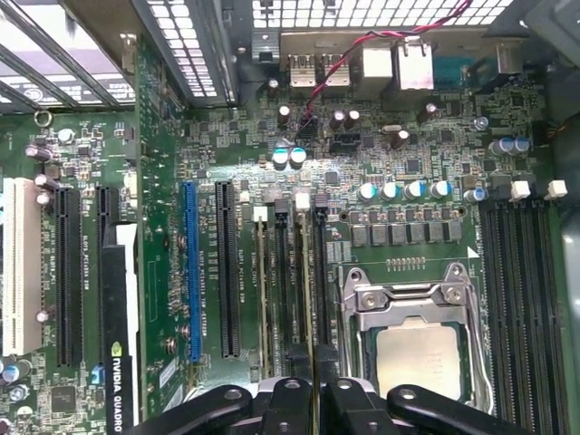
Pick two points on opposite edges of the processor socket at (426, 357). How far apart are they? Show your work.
True size ≈ 4.4 cm
Edge pixels: (376, 357), (459, 357)
Apparent size = 459 − 376 = 83 px
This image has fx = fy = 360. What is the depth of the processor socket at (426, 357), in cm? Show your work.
Distance from the camera = focal length × true size / apparent size = 360 × 4.4 / 83 = 19.1 cm
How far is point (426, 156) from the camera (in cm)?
20.0
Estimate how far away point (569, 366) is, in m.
0.19
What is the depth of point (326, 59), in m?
0.18
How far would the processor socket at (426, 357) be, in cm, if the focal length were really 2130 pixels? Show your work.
Distance from the camera = focal length × true size / apparent size = 2130 × 4.4 / 83 = 112.9 cm
